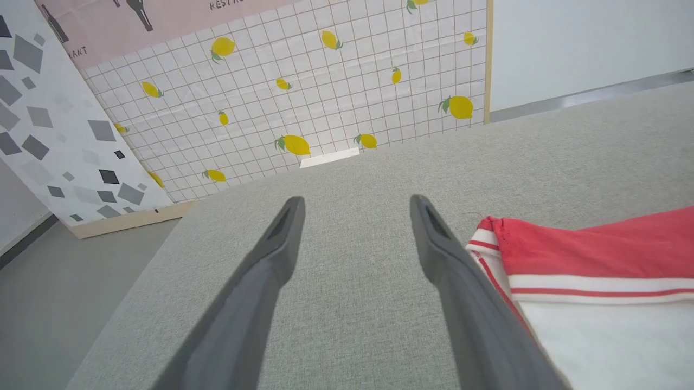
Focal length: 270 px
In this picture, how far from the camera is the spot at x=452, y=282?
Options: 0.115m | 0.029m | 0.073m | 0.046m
0.073m
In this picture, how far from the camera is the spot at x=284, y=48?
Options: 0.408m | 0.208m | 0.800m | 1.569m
0.800m
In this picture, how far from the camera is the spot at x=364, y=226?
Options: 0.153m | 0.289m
0.289m
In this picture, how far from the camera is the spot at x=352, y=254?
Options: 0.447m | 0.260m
0.260m
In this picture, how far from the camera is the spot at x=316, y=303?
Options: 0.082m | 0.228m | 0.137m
0.228m
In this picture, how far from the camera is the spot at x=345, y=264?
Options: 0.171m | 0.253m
0.253m
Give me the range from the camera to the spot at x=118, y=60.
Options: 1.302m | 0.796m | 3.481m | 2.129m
0.796m
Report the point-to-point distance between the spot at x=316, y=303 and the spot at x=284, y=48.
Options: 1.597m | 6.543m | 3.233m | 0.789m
0.789m
